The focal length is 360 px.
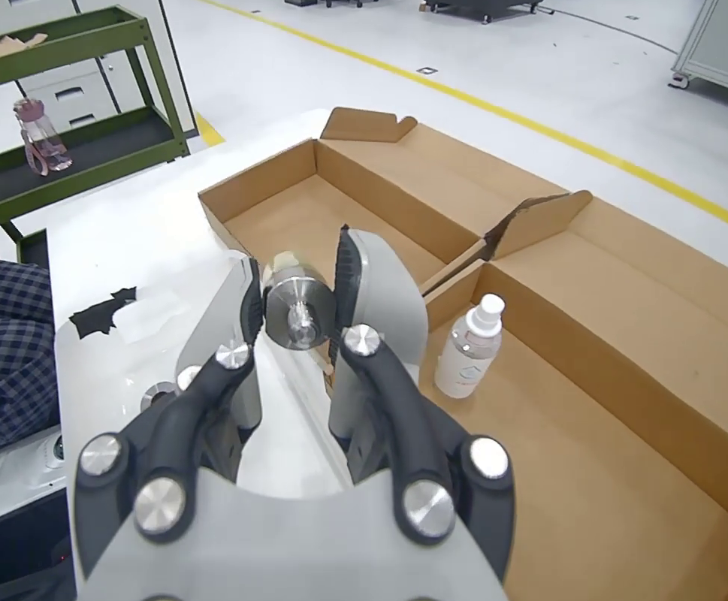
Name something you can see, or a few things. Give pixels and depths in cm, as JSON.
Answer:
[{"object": "bottle", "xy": [469, 351], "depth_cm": 30.5}]

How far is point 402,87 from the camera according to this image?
2197 millimetres

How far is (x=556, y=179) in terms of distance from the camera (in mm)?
1591

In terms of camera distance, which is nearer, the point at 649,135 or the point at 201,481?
the point at 201,481

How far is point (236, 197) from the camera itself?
513 mm

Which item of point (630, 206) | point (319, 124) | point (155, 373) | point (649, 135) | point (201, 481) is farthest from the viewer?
point (649, 135)

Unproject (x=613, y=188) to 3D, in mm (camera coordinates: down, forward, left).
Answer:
(-470, 1575, -1046)

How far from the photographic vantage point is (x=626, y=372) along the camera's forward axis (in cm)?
33.9

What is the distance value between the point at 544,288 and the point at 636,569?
236 mm

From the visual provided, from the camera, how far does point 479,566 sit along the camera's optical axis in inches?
2.32

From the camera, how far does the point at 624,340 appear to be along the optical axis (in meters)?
0.353

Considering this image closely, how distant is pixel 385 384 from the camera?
0.084 m

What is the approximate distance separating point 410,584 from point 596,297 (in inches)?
16.43

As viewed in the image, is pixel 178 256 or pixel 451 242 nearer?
pixel 451 242

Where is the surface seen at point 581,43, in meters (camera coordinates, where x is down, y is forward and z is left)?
(-2.028, 2.764, -1.748)

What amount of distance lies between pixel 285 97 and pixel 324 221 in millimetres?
2052

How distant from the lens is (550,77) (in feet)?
7.603

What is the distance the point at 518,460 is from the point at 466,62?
2852 mm
